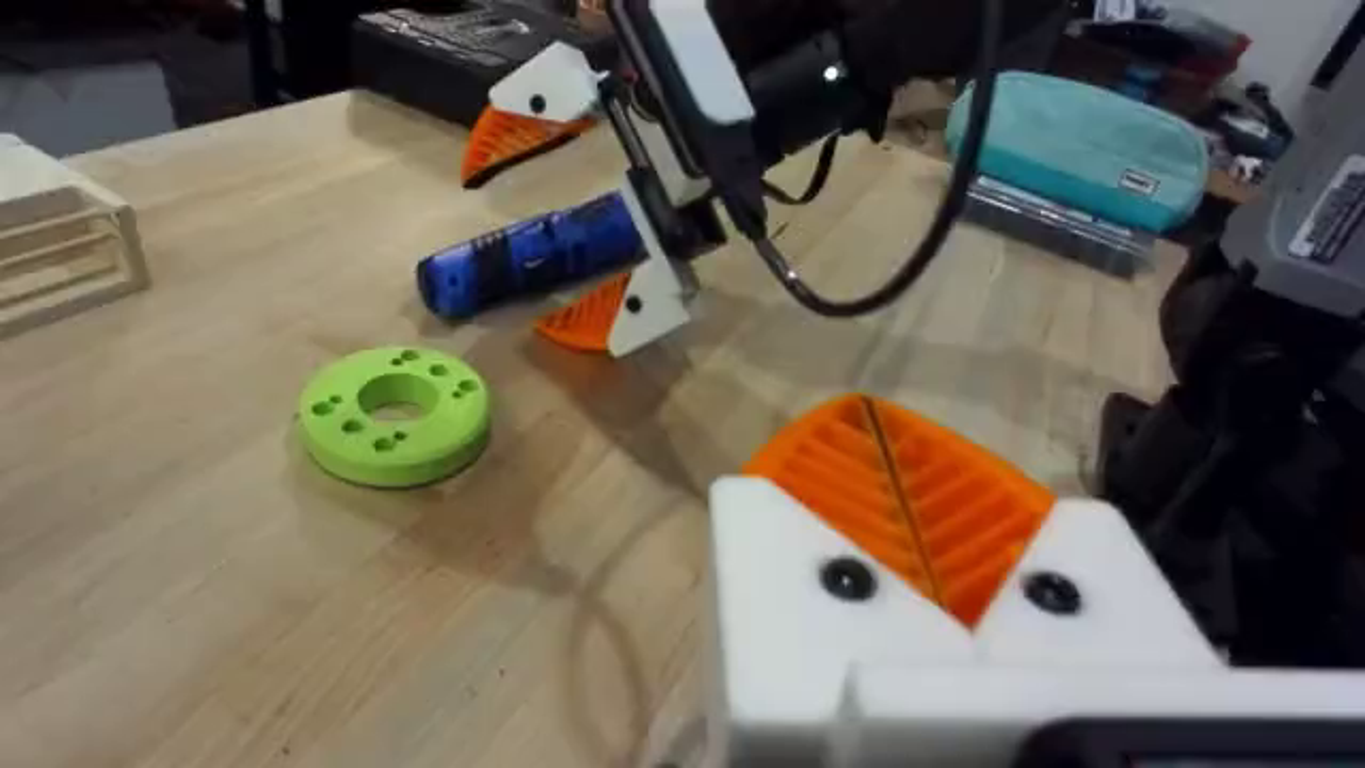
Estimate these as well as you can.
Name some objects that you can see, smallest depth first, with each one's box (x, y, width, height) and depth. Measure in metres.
green round disc: [299, 348, 192, 141], 0.393 m
teal pencil case: [945, 73, 264, 160], 0.737 m

